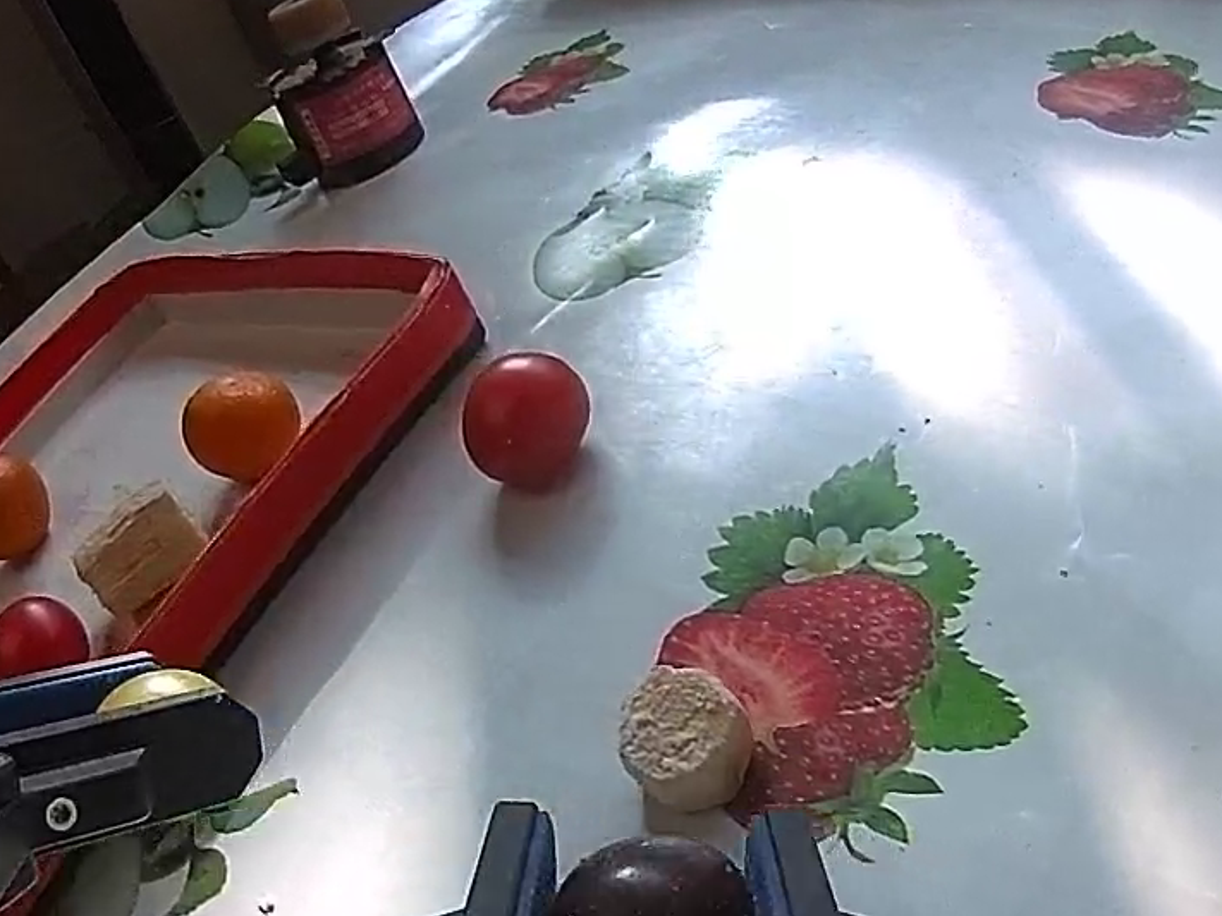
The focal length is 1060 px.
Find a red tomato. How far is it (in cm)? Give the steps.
Pixel: (523, 415)
Opposite edges: (507, 486), (541, 352)
Apparent span = sqrt((541 - 507)^2 + (486 - 352)^2) = 138 px
Physical span: about 3.4 cm
Distance from the camera = focal length * physical span / apparent span = 1060 * 3.4 / 138 = 26.1 cm
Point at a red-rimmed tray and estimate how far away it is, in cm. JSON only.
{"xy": [341, 313], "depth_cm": 35.1}
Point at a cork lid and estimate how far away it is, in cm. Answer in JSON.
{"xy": [303, 19], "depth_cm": 40.7}
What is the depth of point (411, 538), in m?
0.272
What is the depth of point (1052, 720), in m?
0.183
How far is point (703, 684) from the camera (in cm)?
19.0
